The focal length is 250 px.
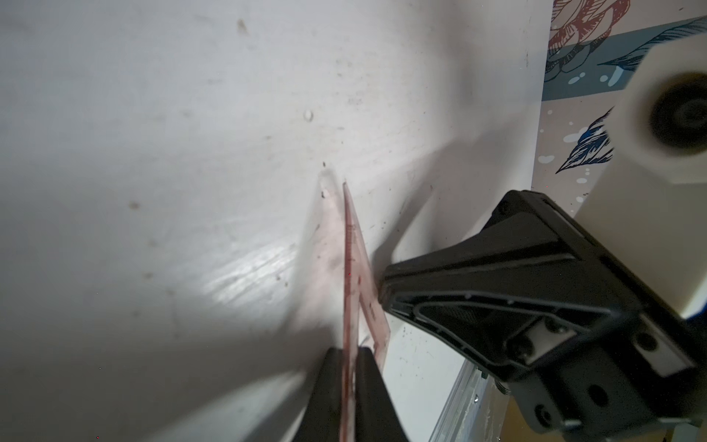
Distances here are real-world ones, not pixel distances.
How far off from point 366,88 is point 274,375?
0.312 ft

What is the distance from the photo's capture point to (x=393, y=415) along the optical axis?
0.206 feet

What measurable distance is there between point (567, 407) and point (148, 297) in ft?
0.499

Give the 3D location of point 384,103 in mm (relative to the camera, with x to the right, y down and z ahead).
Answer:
(14, -42, 97)

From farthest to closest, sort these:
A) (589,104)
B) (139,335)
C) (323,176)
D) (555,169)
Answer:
1. (555,169)
2. (589,104)
3. (323,176)
4. (139,335)

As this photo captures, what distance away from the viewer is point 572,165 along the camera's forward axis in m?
0.528

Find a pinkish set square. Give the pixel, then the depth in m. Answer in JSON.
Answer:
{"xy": [354, 268], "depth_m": 0.096}

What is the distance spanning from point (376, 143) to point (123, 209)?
0.078 meters

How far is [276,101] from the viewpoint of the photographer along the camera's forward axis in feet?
0.208

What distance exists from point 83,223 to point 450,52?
16.4 cm

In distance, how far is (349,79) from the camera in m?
0.082

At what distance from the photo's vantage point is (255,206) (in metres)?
0.064

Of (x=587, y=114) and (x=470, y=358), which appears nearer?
(x=470, y=358)

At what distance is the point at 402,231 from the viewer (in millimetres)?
125

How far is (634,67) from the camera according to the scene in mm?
429

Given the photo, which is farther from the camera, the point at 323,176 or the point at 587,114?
the point at 587,114

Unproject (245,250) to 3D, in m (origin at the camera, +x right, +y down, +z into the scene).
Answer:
(-0.027, 0.008, 0.065)

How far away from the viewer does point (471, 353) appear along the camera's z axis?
11.4cm
